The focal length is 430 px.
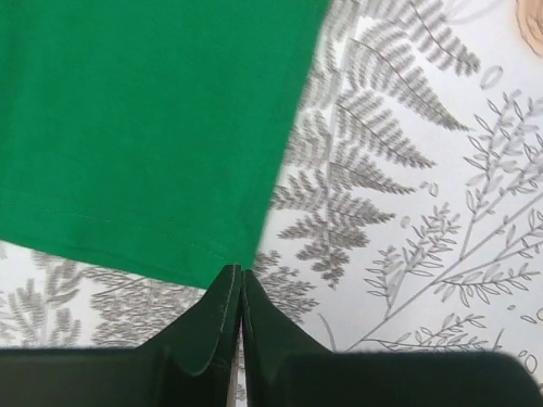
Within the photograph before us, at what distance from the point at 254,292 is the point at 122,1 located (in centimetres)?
12.7

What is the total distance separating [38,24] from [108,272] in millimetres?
108

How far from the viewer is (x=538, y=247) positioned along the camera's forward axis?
179mm

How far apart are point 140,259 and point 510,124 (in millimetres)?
161

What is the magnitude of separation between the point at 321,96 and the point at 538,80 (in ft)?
0.263

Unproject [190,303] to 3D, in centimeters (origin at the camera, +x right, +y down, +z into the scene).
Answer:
(-3.7, 4.6, 19.1)

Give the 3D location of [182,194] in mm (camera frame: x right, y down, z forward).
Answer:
(-38, -4, 179)

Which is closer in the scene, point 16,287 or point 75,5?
point 75,5

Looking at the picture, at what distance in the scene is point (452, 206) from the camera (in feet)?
0.582

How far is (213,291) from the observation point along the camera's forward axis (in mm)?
115

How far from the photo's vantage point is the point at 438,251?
18.1 cm

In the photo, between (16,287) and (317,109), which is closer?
(317,109)

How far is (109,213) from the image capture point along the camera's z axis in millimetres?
181

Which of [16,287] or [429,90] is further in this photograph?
[16,287]

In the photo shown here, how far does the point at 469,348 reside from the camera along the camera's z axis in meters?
0.188

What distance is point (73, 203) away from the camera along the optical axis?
0.595 ft

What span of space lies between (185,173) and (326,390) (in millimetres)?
154

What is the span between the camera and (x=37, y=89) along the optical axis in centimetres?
17.3

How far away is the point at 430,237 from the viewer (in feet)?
0.591

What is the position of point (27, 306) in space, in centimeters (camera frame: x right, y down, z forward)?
(-11.8, 5.0, 19.5)

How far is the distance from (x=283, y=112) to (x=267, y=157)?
0.063ft
